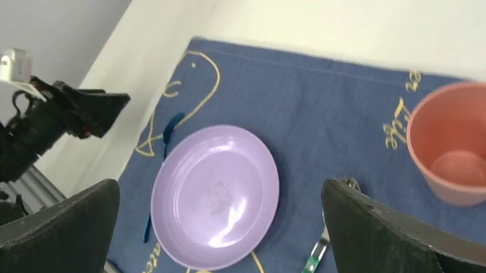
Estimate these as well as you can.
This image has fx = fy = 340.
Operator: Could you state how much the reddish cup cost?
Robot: I cannot determine the price of the cup from this photo.
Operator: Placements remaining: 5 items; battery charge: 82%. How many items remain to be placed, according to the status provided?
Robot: According to the status, 5 items remain to be placed.
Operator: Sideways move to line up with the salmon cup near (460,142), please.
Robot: 23.8 cm to the right
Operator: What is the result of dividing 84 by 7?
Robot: Twelve.
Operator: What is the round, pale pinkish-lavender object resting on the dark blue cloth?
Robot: A plate.
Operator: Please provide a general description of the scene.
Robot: A dark blue cloth with gold-coloured markings lies on a pale surface, with a pale lavender plate and a salmon-coloured cup on it. Two dark gripper fingers extend into view from the lower corners, and part of a utensil is visible near the right finger. A black device appears at the left edge.
